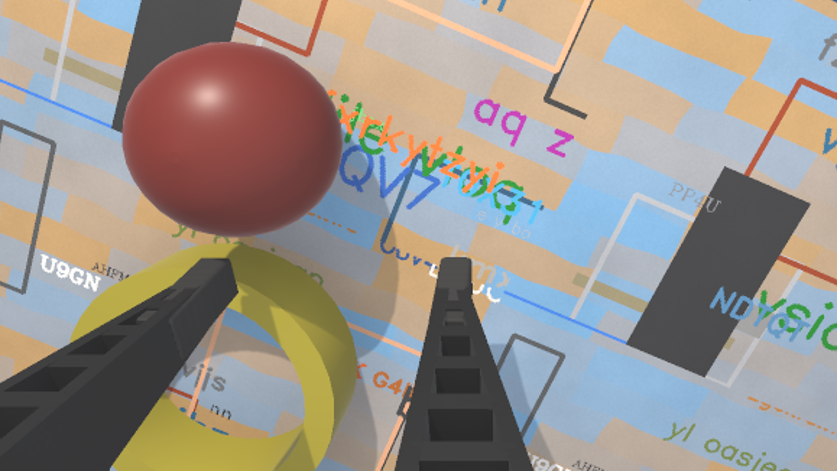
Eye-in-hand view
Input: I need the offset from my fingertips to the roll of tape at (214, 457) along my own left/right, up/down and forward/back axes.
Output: 2.5in to the left, then 3.6in down, then 0.4in forward
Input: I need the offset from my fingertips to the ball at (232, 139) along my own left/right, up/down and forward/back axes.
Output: 0.7in to the left, then 1.8in up, then 0.4in back
